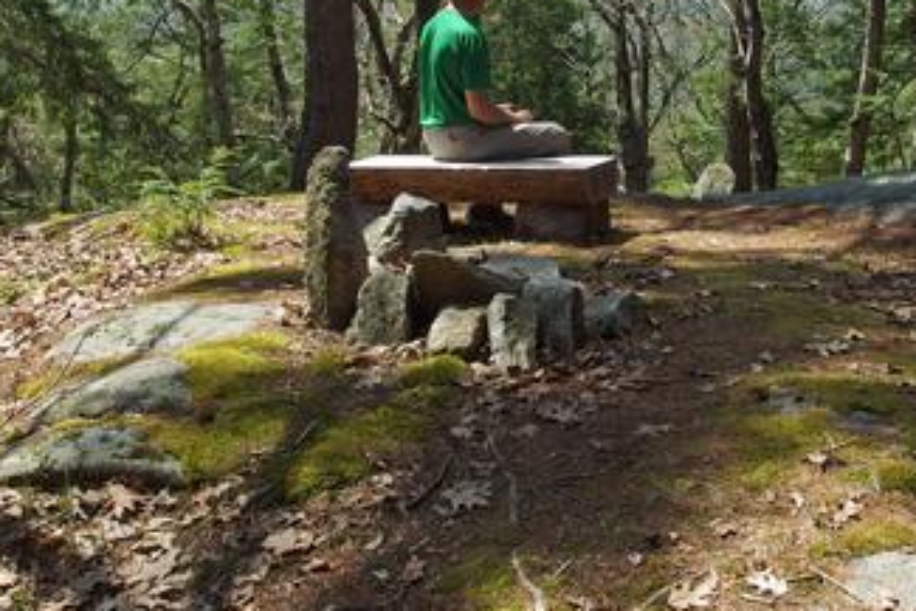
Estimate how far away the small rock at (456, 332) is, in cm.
527.7
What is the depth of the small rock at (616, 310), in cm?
551.8
